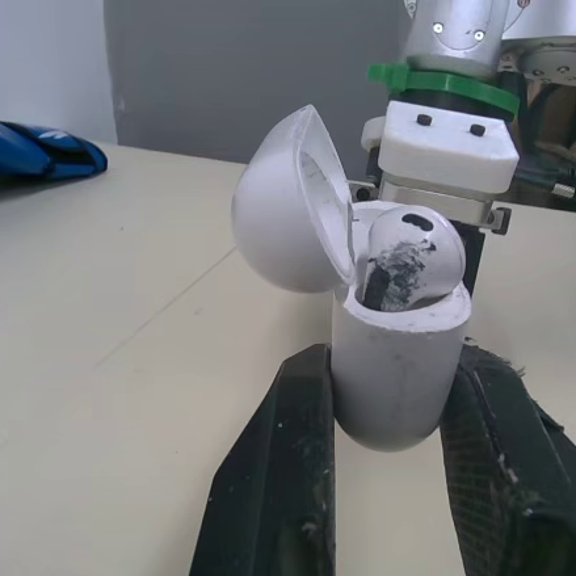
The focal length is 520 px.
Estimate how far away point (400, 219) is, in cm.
7.4
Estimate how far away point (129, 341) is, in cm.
29.3
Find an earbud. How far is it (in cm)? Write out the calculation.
Position in the image: (417, 256)
Edge pixels: (369, 255), (464, 265)
Apparent size = √((464 − 369)² + (265 − 255)²) = 96 px
Real size ≈ 1.4 cm
Distance = focal length × real size / apparent size = 520 × 1.4 / 96 = 7.6 cm
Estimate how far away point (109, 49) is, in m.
0.749
